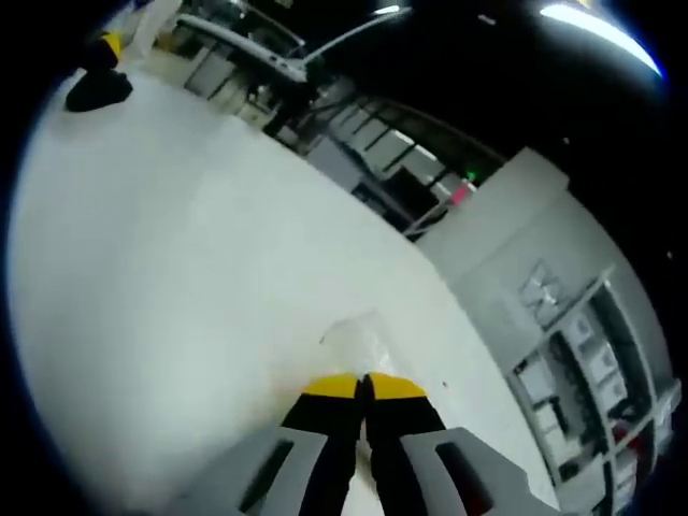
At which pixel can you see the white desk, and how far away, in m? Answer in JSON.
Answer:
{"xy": [161, 270], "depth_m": 0.078}

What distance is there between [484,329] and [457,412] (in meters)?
1.749

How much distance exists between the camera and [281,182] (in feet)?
0.811

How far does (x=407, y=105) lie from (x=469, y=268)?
9.136ft

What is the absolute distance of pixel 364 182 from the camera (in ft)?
5.034

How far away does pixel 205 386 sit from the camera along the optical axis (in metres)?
0.064

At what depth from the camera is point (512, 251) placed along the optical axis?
1561 millimetres

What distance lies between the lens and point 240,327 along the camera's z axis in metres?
0.096

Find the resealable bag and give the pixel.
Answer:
(355,335)

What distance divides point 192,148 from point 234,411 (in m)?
0.216

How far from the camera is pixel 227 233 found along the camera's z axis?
129 mm

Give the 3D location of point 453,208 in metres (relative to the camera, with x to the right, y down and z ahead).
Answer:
(0.886, -0.531, 1.919)

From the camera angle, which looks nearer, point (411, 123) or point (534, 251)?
point (534, 251)

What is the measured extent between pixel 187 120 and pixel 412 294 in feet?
1.294

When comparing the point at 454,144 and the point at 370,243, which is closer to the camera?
the point at 370,243

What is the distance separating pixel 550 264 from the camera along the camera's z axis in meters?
1.341

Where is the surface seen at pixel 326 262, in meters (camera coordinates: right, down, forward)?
(-0.028, -0.002, 0.201)

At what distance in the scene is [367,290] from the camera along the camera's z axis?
22.8 centimetres

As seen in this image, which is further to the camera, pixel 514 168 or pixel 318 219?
pixel 514 168
